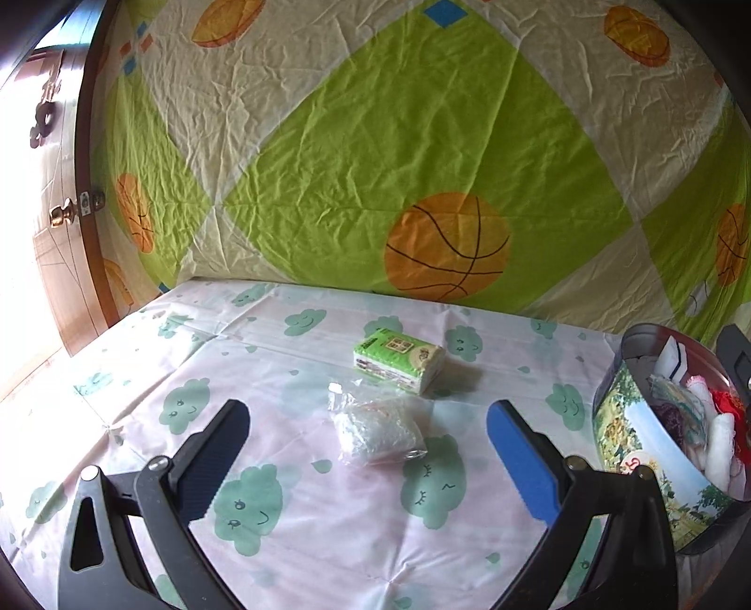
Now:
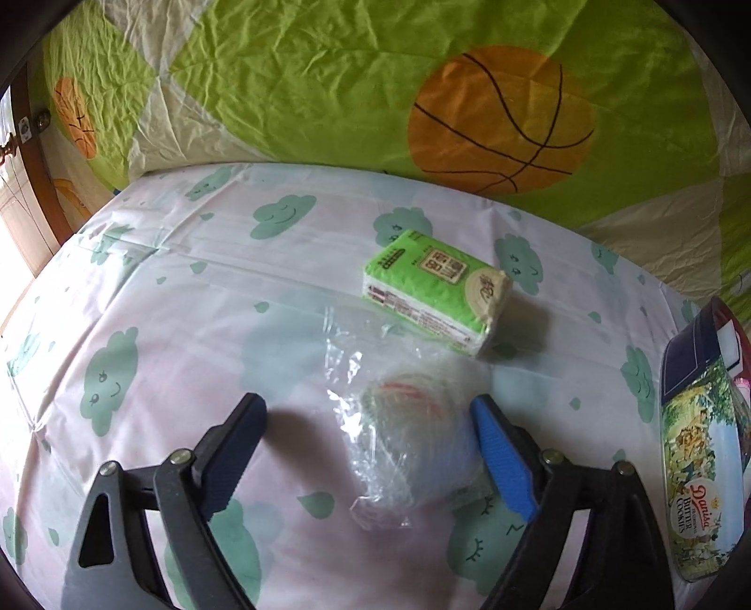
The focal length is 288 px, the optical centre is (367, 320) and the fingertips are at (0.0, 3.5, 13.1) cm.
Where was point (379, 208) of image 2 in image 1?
[368, 317]
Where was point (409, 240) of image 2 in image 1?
[380, 333]
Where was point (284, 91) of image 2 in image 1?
[304, 235]
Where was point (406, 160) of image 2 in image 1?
[386, 283]
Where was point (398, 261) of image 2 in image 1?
[372, 344]
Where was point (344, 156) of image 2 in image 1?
[345, 281]
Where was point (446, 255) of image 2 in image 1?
[401, 339]
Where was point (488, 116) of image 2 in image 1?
[434, 246]
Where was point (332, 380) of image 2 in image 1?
[334, 407]
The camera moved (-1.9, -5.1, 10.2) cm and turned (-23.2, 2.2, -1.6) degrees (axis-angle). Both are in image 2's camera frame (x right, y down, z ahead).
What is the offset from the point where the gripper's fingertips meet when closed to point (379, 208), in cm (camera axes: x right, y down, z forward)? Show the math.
In image 1: (368, 317)
Lens distortion: small
Without the rotation = (368, 317) rotated by (23.2, -2.2, 1.6) degrees = (358, 193)
Parallax in x = 358 - 379 = -21 px
Pixels from centre = 358 - 367 = -9 px
Depth = (focal length * move right - pixels from centre * move ahead) / parallax = (288 * (-1.9) - (-9) * 10.2) / (-21) = (-547.2 - (-91.8)) / (-21) = -455.4 / (-21) = 21.7 cm
Right of the camera ~ 1.0 cm
Down from the camera ~ -9.0 cm
From the fingertips = (right, down, depth) - fingertips = (1.0, -9.0, 21.7) - (0.0, 3.5, 13.1) = (1.0, -12.5, 8.6) cm
Between the fingers? no
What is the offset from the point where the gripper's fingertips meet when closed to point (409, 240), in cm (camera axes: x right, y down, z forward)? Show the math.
In image 1: (380, 333)
Lens distortion: small
Without the rotation = (380, 333) rotated by (23.2, -2.2, 1.6) degrees = (371, 212)
Parallax in x = 371 - 409 = -38 px
Pixels from centre = 371 - 367 = 4 px
Depth = (focal length * move right - pixels from centre * move ahead) / parallax = (288 * (-1.9) - 4 * 10.2) / (-38) = (-547.2 - 40.8) / (-38) = -588 / (-38) = 15.5 cm
Right of the camera ~ 2.4 cm
Down from the camera ~ -4.5 cm
From the fingertips = (right, down, depth) - fingertips = (2.4, -4.5, 15.5) - (0.0, 3.5, 13.1) = (2.4, -8.0, 2.4) cm
Between the fingers? no
